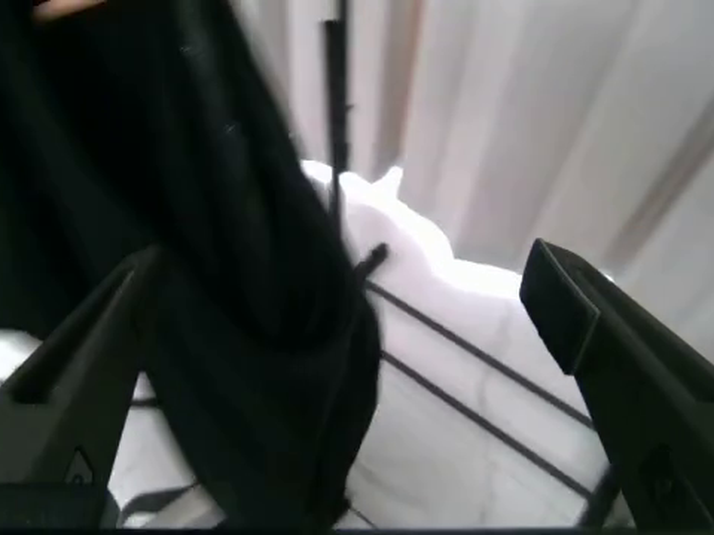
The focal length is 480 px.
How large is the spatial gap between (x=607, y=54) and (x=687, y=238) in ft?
1.388

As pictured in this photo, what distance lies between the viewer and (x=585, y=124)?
1007mm

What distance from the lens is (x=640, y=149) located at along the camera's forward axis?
98.3 cm

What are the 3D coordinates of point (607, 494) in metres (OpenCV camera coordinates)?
(0.506, 0.462, 1.024)

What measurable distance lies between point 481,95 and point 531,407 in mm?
715

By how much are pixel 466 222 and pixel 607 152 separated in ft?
1.322

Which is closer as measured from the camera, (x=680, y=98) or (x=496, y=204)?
(x=680, y=98)

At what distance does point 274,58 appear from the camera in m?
1.399

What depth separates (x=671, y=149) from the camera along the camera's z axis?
0.953 m

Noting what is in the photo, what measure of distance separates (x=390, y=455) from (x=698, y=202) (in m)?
0.802

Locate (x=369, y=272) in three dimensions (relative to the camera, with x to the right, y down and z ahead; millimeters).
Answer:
(29, 14, 1333)

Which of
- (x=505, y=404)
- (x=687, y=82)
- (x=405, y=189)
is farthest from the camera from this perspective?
(x=405, y=189)

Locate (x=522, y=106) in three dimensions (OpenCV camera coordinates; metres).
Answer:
(0.348, -0.343, 1.056)

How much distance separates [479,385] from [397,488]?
30.7 centimetres

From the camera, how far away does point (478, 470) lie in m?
1.052

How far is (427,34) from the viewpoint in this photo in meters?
1.110

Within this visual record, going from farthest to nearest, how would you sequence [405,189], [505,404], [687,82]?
[405,189] > [505,404] > [687,82]

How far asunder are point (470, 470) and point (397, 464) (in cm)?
15.4

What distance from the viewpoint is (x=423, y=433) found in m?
1.099

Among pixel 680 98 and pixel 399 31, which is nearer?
pixel 680 98

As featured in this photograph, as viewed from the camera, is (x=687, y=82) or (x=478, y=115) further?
(x=478, y=115)

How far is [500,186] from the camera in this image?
1216mm

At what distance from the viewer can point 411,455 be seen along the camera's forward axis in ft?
3.518
